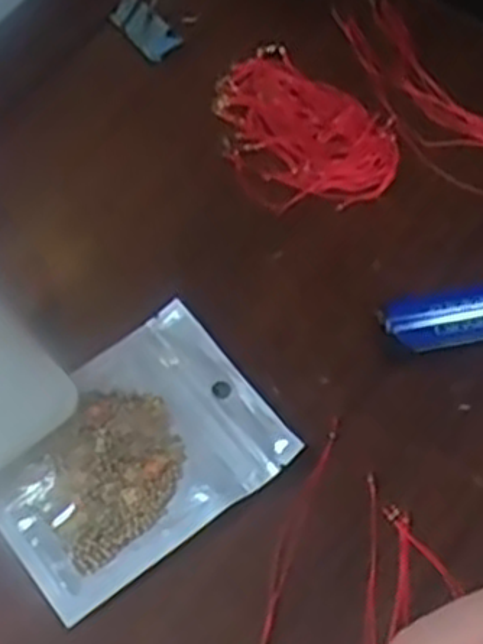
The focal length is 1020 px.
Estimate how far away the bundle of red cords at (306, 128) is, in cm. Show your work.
Endpoints: (220, 78), (377, 198)
Physical size ≈ 8.5 cm
Size in the image = √((377 − 220)² + (198 − 78)²) = 198 px
Depth = focal length × physical size ÷ size in the image = 1020 × 8.5 ÷ 198 = 43.8 cm
